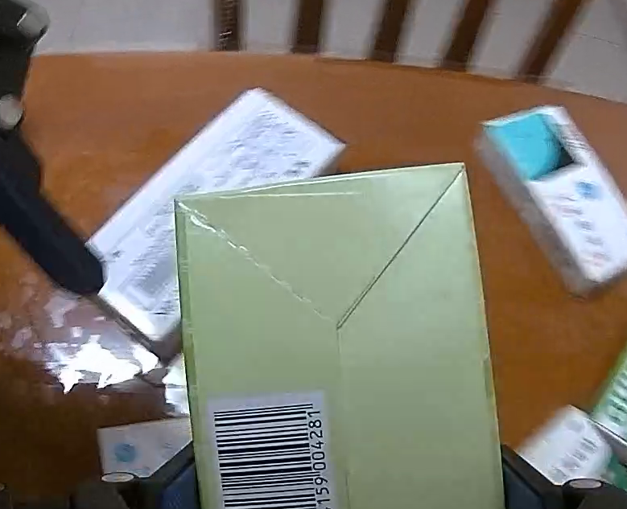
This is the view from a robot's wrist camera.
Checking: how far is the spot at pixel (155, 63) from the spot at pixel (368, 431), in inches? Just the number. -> 12.7
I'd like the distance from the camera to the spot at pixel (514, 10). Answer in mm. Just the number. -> 1459
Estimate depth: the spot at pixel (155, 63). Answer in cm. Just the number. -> 36.8
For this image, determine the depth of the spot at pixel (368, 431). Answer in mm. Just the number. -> 110
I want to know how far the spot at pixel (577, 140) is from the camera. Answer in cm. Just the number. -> 35.1
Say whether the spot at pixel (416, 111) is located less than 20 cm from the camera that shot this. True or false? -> False.
